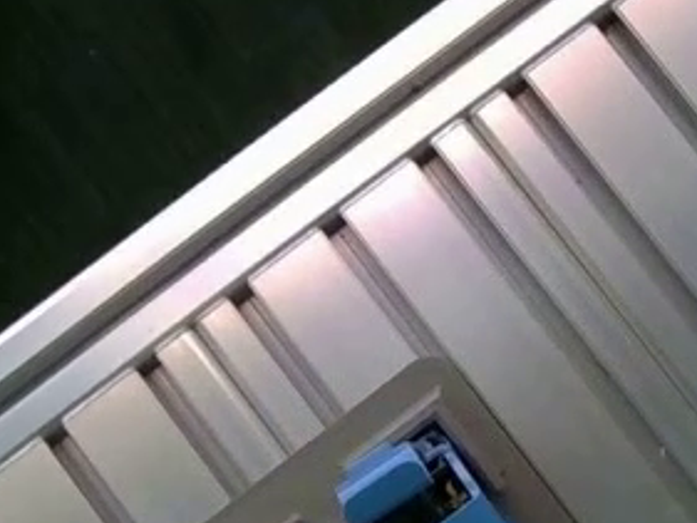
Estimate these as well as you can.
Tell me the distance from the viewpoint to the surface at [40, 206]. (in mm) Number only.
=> 1206
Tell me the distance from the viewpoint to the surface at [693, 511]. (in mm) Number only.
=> 318
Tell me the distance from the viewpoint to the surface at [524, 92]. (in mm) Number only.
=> 345
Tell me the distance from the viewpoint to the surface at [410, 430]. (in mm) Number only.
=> 318
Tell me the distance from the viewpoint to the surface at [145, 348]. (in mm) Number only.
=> 343
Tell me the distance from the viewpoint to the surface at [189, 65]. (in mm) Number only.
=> 1214
